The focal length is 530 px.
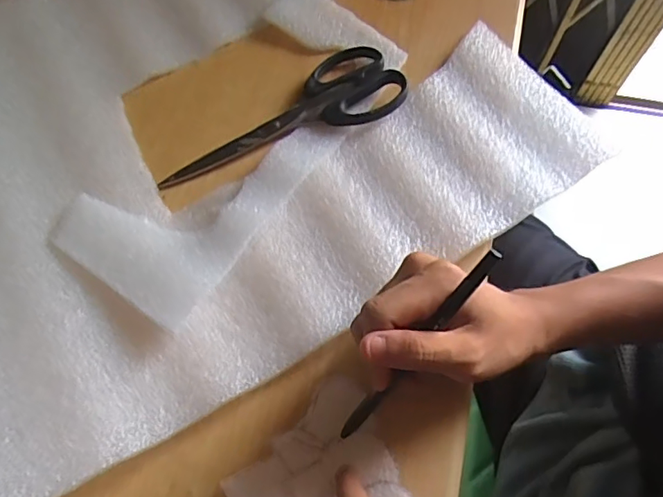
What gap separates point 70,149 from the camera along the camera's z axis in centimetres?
39.5

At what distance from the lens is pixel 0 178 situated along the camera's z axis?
369mm

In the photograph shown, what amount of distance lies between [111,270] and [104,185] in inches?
2.98

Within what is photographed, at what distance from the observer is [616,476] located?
35.3 cm

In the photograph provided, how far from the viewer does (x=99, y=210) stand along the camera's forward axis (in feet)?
1.20

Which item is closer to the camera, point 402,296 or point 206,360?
point 402,296

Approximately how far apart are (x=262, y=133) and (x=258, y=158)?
0.02 m

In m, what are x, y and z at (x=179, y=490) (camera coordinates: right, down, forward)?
(-0.089, 0.141, 0.309)

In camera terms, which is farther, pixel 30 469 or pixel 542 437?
pixel 542 437

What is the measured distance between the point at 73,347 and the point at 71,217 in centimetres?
9.1

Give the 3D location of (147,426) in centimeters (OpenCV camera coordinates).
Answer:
(-10.6, 10.2, 30.5)

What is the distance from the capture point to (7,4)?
16.70 inches

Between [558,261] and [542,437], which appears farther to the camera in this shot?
[558,261]

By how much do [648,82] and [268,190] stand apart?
1.74 meters

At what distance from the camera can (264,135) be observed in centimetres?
40.6

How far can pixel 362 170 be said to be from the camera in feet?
1.31

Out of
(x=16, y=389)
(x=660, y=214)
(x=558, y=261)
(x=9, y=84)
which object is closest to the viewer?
(x=16, y=389)

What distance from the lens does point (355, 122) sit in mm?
407

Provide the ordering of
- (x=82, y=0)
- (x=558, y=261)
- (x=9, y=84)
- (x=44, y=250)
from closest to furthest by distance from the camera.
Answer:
1. (x=44, y=250)
2. (x=9, y=84)
3. (x=82, y=0)
4. (x=558, y=261)

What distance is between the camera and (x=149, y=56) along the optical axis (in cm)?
43.9

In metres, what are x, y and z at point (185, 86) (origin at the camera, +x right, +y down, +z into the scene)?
(-0.120, -0.133, 0.436)

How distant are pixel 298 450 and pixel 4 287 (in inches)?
8.14

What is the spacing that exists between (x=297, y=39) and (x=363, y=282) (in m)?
0.23
